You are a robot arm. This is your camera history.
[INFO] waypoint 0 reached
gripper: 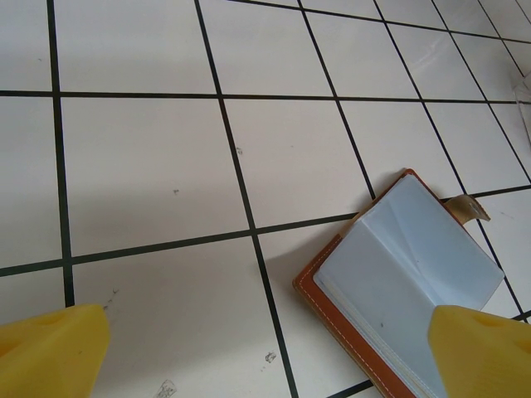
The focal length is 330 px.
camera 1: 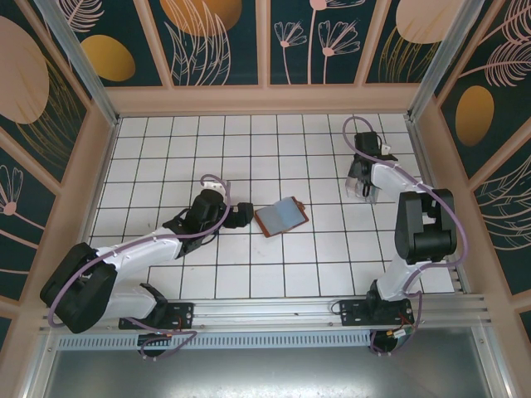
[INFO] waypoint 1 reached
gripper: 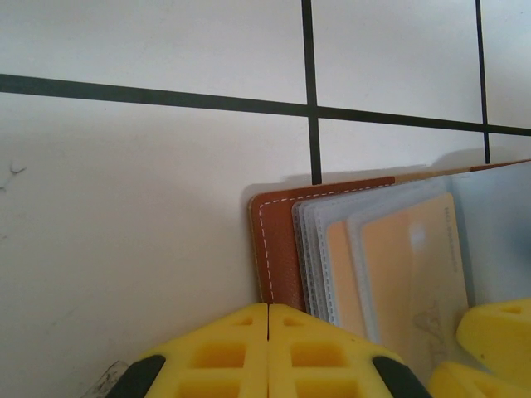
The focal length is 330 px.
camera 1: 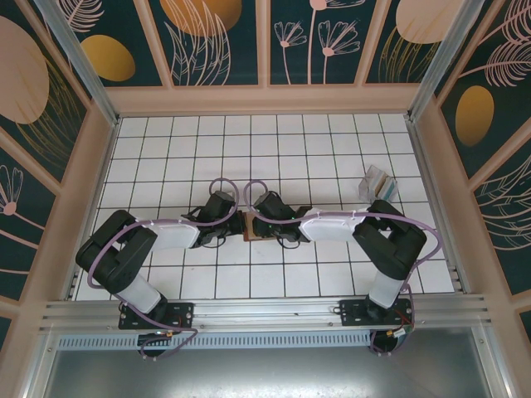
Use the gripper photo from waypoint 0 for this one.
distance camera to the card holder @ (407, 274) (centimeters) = 21
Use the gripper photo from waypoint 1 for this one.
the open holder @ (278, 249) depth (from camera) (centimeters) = 9
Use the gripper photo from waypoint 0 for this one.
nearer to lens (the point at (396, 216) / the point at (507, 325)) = point at (507, 325)
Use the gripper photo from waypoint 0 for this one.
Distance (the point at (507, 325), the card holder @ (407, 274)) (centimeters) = 14
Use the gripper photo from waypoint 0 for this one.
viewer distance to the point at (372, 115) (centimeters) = 28
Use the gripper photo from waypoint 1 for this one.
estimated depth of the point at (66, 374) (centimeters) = 7
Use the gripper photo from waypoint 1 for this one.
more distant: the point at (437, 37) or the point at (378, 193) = point at (437, 37)
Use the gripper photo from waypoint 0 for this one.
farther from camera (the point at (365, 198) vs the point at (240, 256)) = point at (365, 198)
